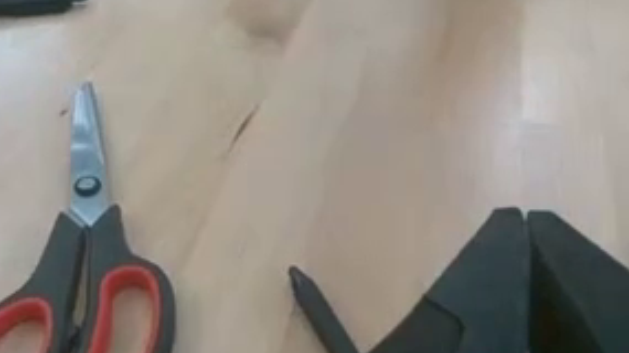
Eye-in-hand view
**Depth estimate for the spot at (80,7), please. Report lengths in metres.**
0.459

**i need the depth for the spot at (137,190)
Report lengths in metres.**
0.344

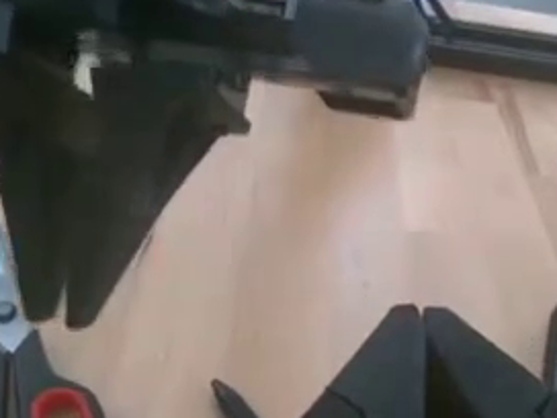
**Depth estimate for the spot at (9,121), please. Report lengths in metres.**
0.186

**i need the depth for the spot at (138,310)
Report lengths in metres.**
0.326

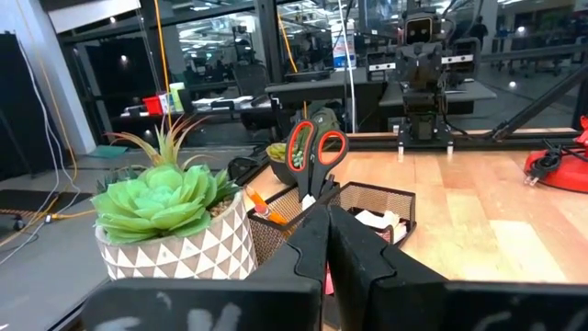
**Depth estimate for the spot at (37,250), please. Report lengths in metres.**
2.115

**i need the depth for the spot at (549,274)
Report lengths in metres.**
0.308

